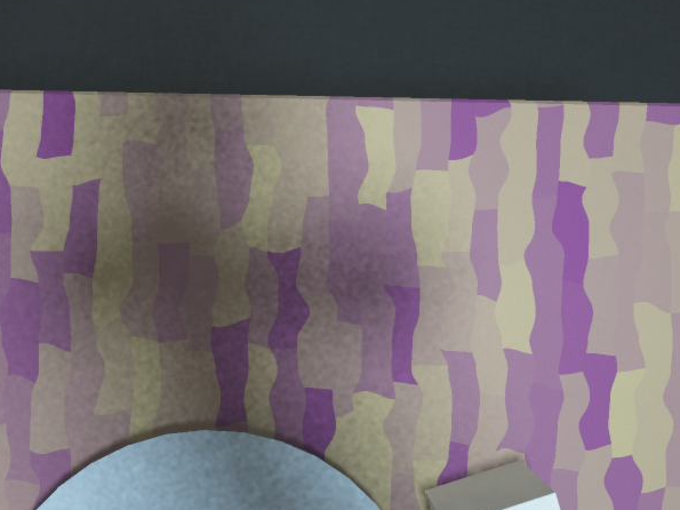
Query: From the camera's point of view, is point (116, 288) or point (560, 97) farther away?
Result: point (560, 97)
Query: What's the z-distance of point (246, 376) from the camera? (Unit: meters) Leave out the unit.
Result: 0.371
Query: Find the distance between point (116, 288) and point (496, 300). (Unit: meters) Leave out the unit.
Result: 0.193
